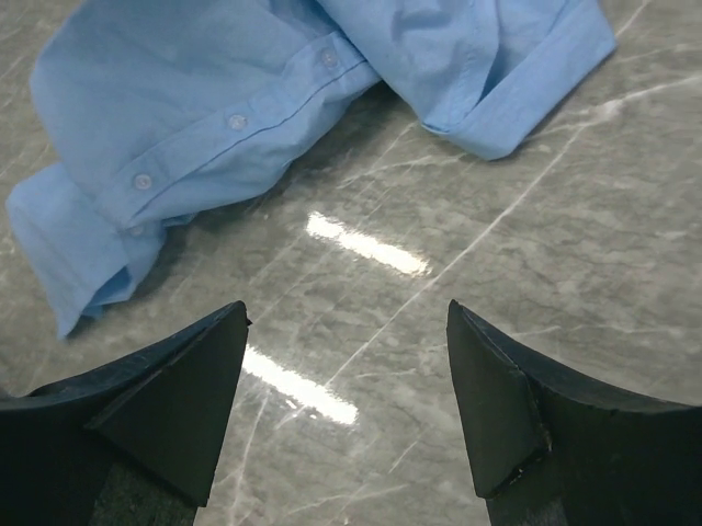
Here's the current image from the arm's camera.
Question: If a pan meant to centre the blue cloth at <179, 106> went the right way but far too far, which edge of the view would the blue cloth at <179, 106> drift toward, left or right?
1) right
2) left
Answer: 1

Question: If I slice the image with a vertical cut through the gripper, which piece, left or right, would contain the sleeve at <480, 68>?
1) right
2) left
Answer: 1

